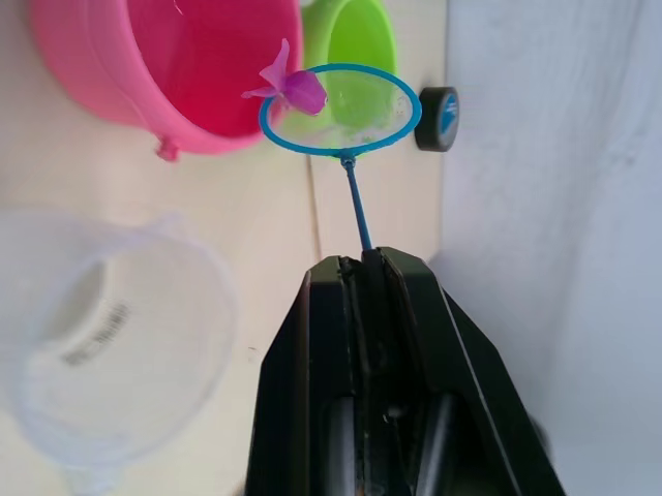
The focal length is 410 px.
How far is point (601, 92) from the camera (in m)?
0.540
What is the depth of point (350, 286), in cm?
7.6
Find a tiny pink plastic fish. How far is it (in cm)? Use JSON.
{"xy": [302, 90], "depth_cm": 19.7}
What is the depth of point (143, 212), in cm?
22.5
